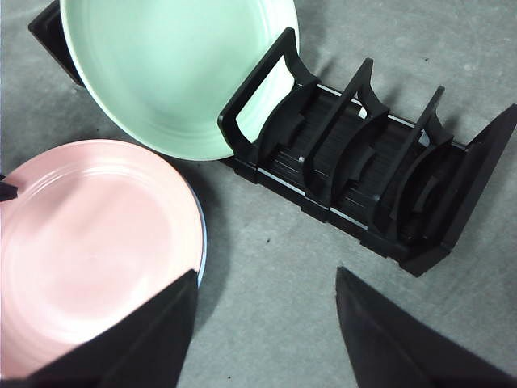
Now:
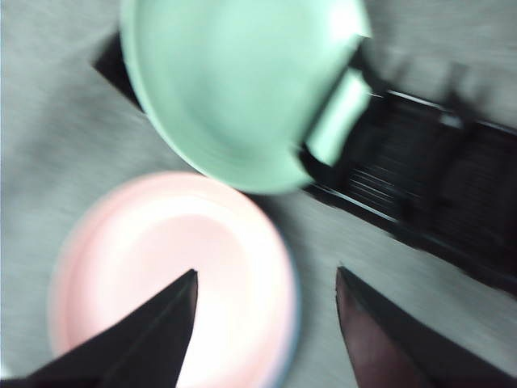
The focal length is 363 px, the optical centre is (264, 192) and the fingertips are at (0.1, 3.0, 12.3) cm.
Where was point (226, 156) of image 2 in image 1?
[159, 126]
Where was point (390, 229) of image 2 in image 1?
[301, 202]
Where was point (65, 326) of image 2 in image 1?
out of view
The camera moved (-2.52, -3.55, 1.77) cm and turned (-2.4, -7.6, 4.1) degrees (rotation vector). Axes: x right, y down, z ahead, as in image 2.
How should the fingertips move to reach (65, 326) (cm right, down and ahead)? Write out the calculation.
Same point in image 1: out of view, so can't triangulate
Estimated depth ≈ 30.6 cm
Right of the camera ≈ -16.6 cm
Down from the camera ≈ 11.2 cm
From the fingertips = (right, down, depth) - fingertips = (-16.6, 11.2, 30.6) - (0.1, 3.0, 12.3) = (-16.7, 8.2, 18.3) cm
Between the fingers? no
